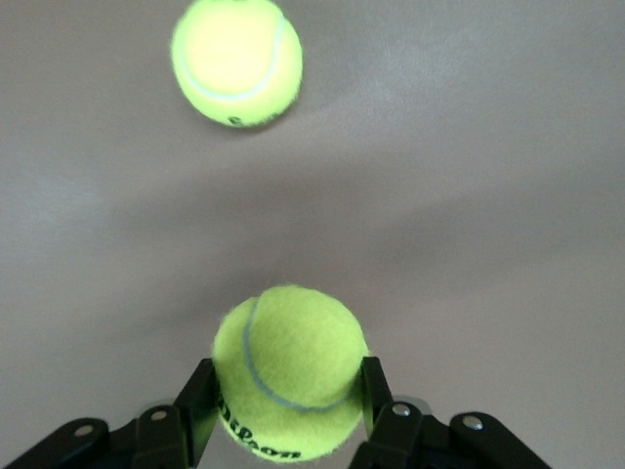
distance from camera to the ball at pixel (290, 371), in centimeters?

13.0

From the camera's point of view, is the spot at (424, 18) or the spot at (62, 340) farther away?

spot at (62, 340)

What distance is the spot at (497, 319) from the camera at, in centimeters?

26.7

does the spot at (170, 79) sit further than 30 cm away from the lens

no

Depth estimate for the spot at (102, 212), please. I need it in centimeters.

26.0

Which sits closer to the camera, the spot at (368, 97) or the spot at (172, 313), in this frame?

spot at (368, 97)

